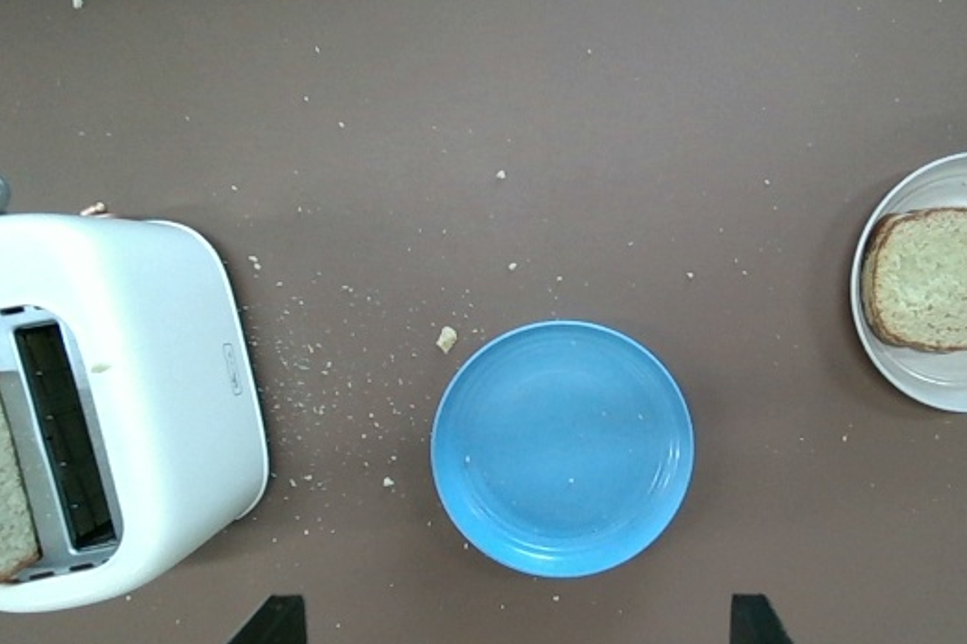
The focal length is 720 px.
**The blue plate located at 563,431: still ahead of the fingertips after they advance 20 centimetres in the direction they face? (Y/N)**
Y

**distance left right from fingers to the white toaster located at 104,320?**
left 24.0 centimetres

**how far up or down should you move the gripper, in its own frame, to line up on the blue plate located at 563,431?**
down 4.4 centimetres

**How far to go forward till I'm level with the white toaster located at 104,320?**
approximately 22.7 centimetres

